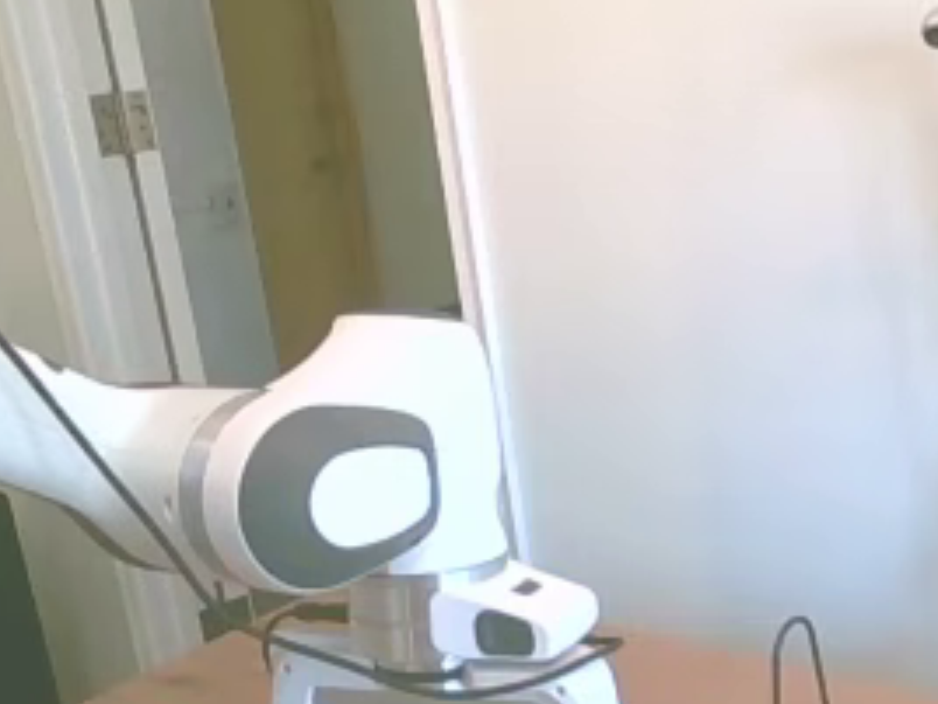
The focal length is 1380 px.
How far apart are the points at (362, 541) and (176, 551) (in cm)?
9.6
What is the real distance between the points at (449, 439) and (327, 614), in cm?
14.0
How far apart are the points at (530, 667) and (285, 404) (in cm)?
18.1
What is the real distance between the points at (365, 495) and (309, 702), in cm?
17.9
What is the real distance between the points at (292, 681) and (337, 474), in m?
0.185
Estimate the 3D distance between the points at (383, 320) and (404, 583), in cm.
13.2
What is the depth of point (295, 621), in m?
0.765
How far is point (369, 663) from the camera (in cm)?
73.5
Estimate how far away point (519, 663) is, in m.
0.692
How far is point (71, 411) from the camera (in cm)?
65.9
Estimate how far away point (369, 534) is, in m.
0.634
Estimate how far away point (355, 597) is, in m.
0.709
